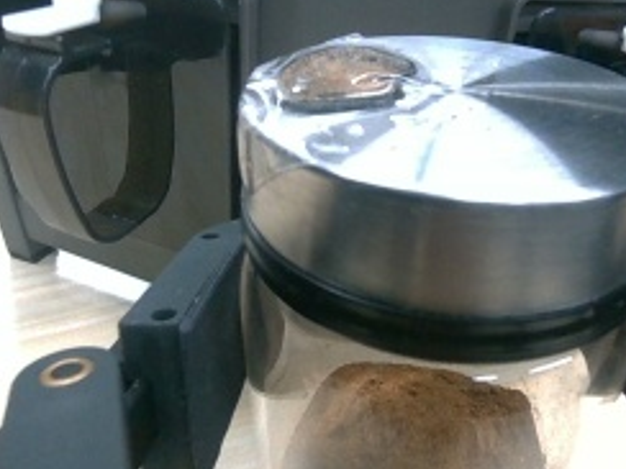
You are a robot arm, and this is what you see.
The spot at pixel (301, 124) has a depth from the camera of 6.8 centimetres.
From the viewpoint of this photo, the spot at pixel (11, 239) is 25.6 centimetres away.
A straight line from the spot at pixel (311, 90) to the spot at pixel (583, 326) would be 4.6 centimetres long.
